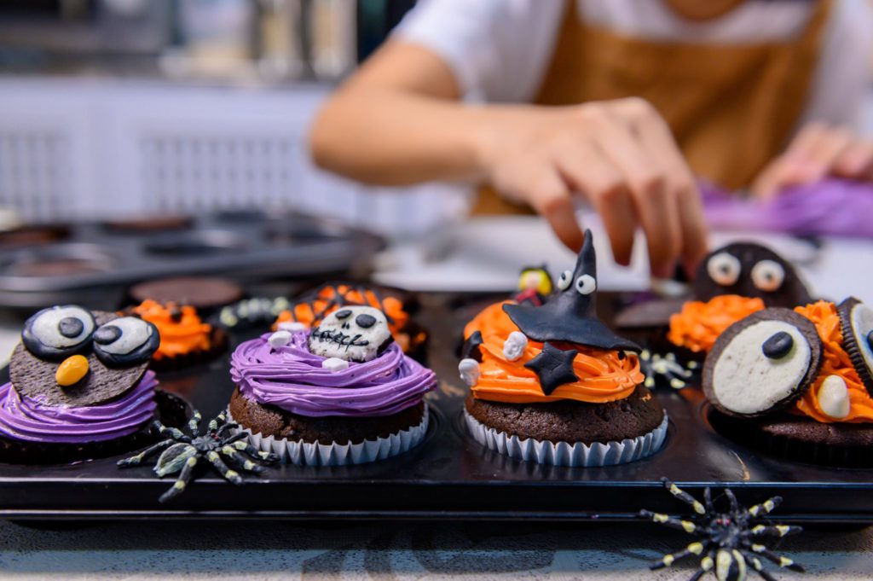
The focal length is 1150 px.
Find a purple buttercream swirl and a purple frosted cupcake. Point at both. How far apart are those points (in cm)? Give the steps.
Purple buttercream swirl: at (325, 386), depth ≈ 39.6 cm
Purple frosted cupcake: at (331, 391), depth ≈ 39.3 cm
Gap across the image ≈ 0.3 cm
Depth gap = 39.6 - 39.3 = 0.3 cm
Distance = sqrt(gap across the image^2 + depth gap^2) = sqrt(0.3^2 + 0.3^2) = 0.4 cm
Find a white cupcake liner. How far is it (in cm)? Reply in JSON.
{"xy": [335, 449], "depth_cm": 38.5}
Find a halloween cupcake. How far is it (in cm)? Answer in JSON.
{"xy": [557, 380], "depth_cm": 39.2}
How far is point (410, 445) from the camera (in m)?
0.399
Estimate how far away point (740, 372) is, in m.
0.409
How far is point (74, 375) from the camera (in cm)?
39.1
